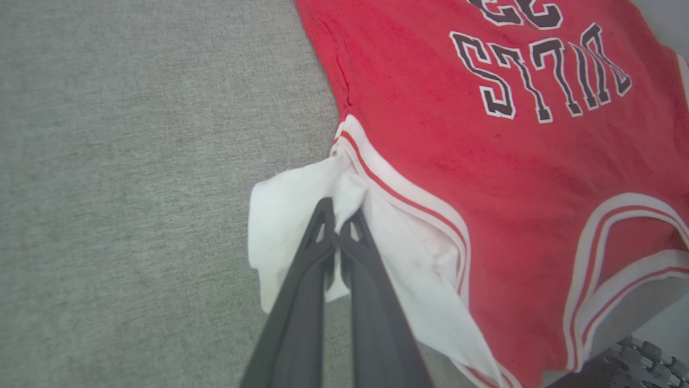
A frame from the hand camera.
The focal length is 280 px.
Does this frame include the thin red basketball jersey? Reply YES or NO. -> YES
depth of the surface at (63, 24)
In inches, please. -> approx. 6 in
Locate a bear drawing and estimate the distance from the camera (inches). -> not in this picture
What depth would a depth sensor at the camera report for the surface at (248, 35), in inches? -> approx. 7 in
